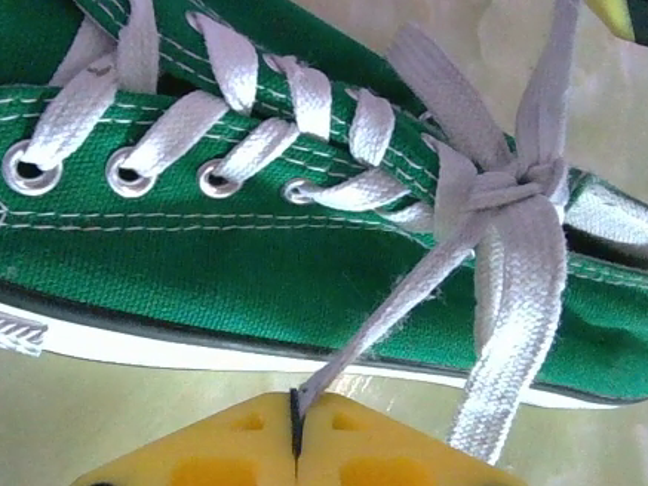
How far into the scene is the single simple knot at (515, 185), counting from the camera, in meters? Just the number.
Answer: 0.105
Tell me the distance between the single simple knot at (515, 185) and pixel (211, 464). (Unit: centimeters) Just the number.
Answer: 6.9
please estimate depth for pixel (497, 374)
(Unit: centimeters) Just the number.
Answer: 9.7
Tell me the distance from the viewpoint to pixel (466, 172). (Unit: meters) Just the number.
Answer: 0.114
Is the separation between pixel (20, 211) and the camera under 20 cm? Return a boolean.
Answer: True
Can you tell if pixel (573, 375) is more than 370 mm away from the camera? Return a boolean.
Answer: False
